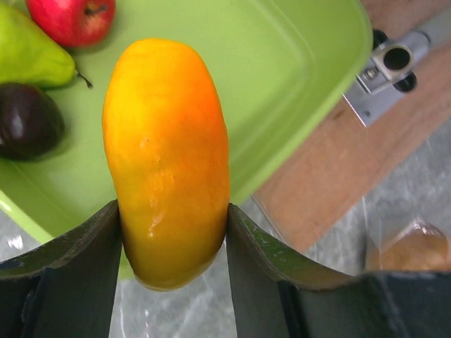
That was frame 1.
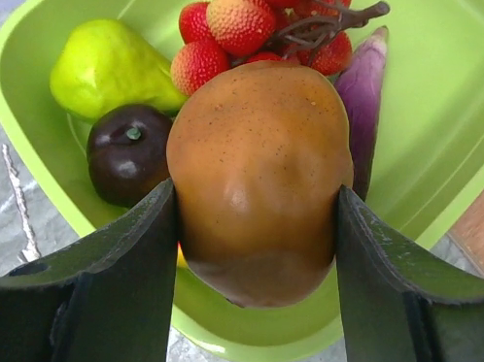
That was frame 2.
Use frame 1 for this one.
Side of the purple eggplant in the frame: left.
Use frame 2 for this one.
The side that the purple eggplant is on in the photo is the right.
